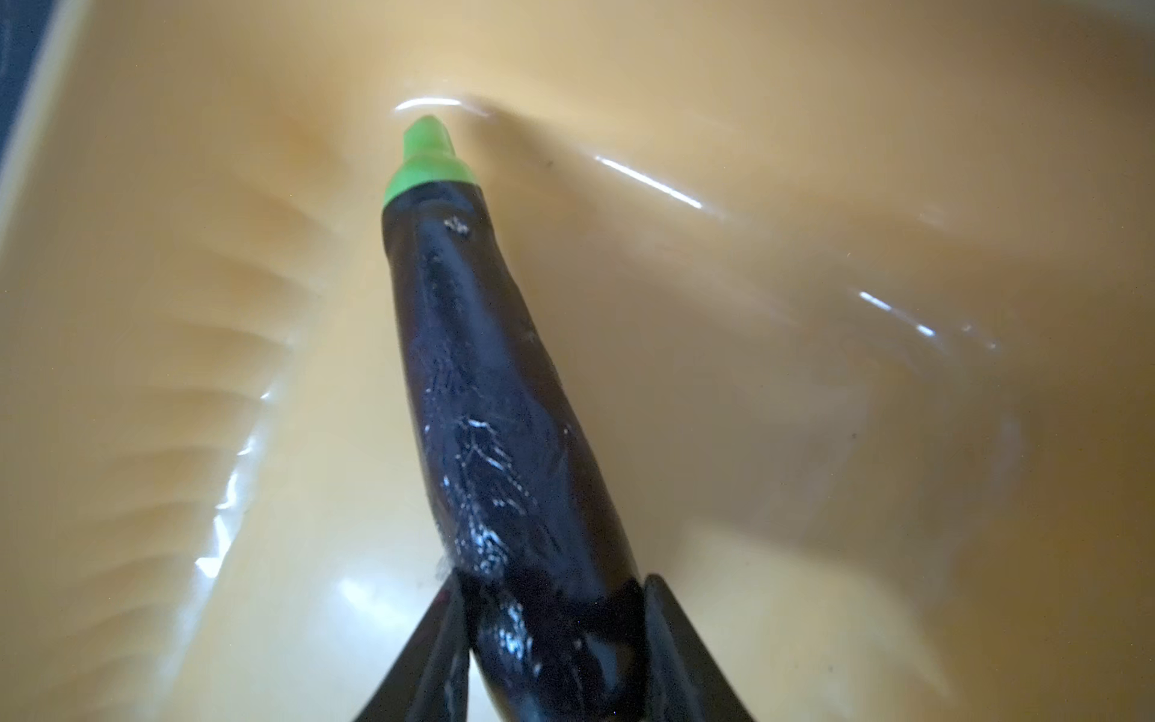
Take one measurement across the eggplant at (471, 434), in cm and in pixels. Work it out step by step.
True size ~ 3.2 cm
Endpoints: (419, 450), (570, 406)
Apparent size = sqrt((570 - 419)**2 + (450 - 406)**2) = 157 px
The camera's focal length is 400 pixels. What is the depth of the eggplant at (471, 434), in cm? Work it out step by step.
Distance from the camera = focal length * true size / apparent size = 400 * 3.2 / 157 = 8.2 cm
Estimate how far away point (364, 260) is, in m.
0.136
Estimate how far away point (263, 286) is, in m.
0.125
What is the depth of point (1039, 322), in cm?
9.8
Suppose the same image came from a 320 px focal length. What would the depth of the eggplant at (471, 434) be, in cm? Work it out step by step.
Distance from the camera = focal length * true size / apparent size = 320 * 3.2 / 157 = 6.5 cm
